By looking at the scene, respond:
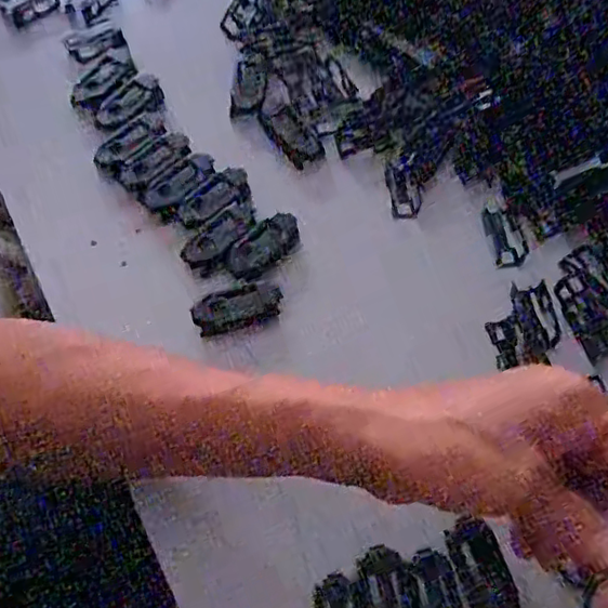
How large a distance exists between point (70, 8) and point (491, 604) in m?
0.466

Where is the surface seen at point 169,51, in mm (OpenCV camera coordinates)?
(-92, -173, 445)

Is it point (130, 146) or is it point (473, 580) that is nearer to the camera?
point (473, 580)

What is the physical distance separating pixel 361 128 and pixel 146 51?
0.519ft

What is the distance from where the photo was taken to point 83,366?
0.899ft

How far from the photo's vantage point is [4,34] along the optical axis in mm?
461

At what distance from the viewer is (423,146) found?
41.5cm

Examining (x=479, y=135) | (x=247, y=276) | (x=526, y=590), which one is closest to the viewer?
(x=526, y=590)

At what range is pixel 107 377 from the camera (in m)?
0.271

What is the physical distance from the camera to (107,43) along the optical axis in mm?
449

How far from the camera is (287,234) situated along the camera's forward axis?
15.24 inches

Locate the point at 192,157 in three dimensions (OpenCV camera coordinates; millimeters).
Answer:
(-69, -91, 402)

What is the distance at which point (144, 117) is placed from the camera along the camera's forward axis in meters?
0.416

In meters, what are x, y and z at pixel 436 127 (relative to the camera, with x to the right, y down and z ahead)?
(0.085, -0.114, 0.417)

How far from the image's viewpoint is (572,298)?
0.374 m

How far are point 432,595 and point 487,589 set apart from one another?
27mm

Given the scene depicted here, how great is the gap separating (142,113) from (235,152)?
0.217 feet

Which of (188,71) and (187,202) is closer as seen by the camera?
(187,202)

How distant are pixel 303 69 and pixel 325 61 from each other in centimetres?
1.7

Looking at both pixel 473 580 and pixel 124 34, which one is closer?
pixel 473 580

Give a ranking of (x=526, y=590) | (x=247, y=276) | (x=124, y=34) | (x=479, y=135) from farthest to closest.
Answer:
(x=124, y=34) > (x=479, y=135) > (x=247, y=276) > (x=526, y=590)

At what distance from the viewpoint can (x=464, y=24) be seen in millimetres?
431
